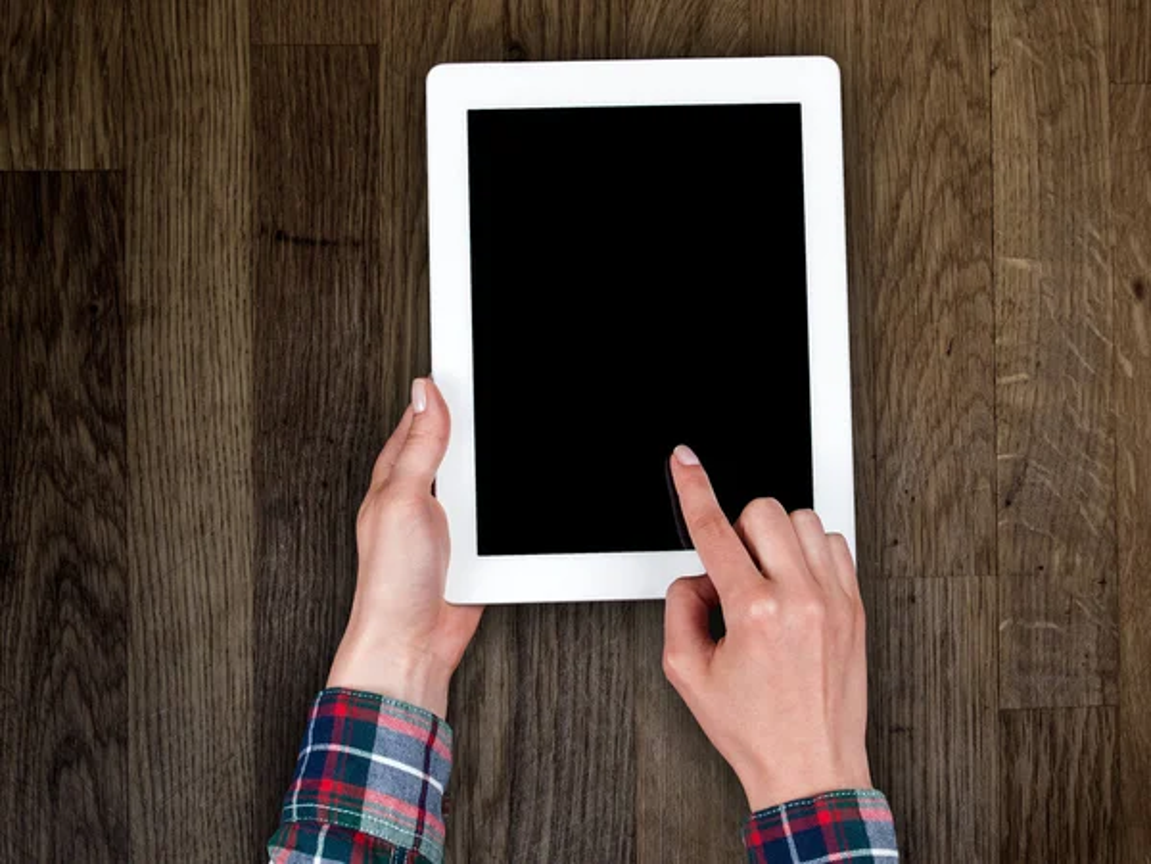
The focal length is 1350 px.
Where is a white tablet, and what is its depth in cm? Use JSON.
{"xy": [632, 312], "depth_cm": 60.4}
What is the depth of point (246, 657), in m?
0.632
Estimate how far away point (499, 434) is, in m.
0.604
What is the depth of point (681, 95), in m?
0.601
